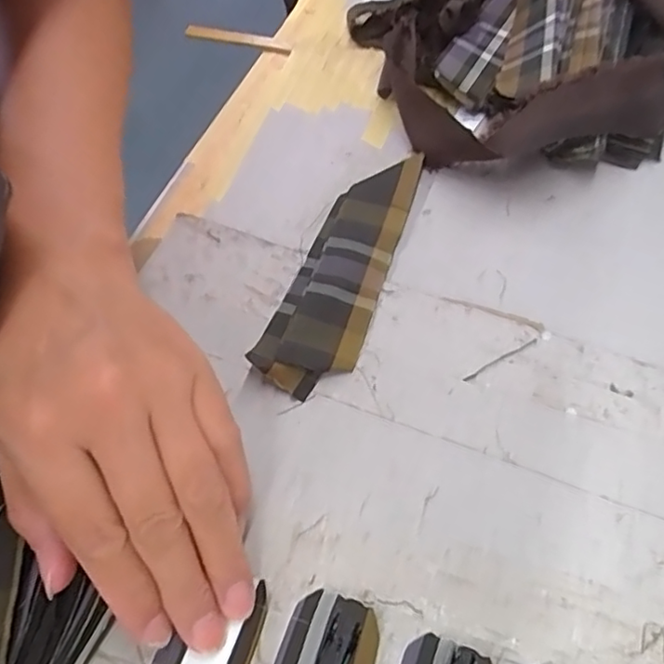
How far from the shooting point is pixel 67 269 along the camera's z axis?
0.756ft

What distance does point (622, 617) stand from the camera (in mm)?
207

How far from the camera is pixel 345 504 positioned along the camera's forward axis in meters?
0.236

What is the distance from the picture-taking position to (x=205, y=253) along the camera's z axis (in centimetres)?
30.1

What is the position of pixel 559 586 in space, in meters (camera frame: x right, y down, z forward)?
(0.079, 0.087, 0.213)

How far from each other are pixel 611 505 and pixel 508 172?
0.170 m

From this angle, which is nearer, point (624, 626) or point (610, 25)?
point (624, 626)

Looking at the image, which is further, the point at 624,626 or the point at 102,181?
the point at 102,181

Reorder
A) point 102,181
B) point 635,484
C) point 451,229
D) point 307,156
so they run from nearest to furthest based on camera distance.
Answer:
1. point 635,484
2. point 102,181
3. point 451,229
4. point 307,156

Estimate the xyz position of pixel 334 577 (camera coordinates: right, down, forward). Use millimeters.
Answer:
(1, 88, 224)

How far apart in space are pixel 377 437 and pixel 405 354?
39 mm

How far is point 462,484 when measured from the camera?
0.767 feet

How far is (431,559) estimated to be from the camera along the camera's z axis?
0.223m

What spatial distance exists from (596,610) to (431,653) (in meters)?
0.057

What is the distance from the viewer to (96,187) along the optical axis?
25.9cm

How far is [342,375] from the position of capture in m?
0.262

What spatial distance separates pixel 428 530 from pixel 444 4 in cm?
29.4

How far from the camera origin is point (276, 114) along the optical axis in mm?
354

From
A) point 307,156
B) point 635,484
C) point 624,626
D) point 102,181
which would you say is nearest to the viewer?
point 624,626

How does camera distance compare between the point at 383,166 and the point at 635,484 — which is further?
the point at 383,166

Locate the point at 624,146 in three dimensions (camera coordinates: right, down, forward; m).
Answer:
(0.150, -0.096, 0.304)

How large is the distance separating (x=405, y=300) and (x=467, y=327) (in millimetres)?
31

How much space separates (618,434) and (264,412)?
5.63 inches
